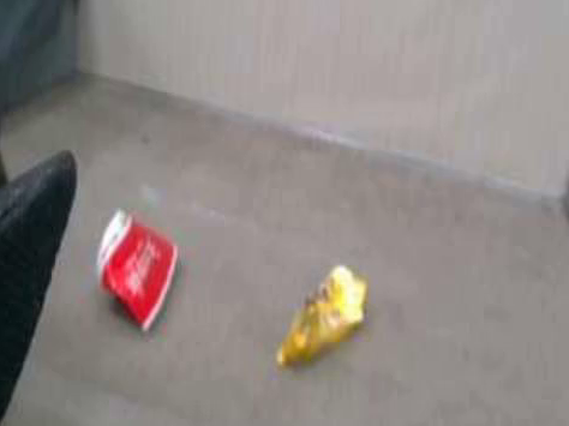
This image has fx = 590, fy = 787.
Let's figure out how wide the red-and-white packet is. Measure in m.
Approximately 0.095 m
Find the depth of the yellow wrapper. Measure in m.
Approximately 0.781 m
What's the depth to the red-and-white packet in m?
Approximately 0.759 m
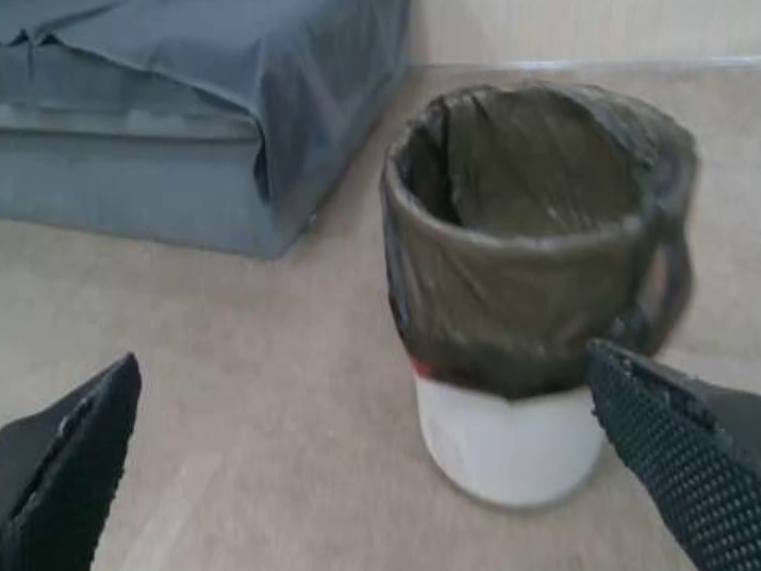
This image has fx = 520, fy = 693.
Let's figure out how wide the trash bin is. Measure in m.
Approximately 0.245 m
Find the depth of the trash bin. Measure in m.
Approximately 0.545 m
